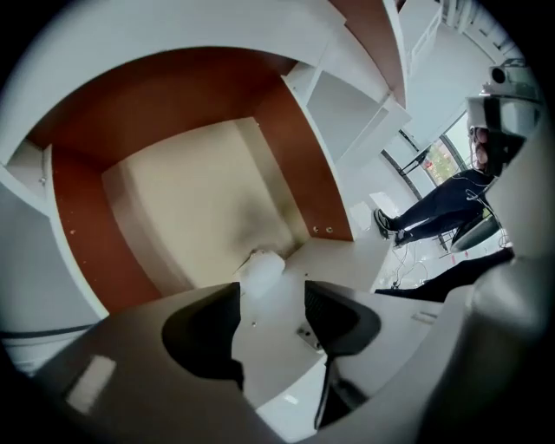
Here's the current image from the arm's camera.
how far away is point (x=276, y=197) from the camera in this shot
~0.234 metres
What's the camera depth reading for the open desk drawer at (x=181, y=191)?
~0.159 metres
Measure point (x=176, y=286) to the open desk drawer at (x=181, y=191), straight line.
~0.138 metres
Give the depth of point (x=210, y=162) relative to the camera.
~0.178 metres
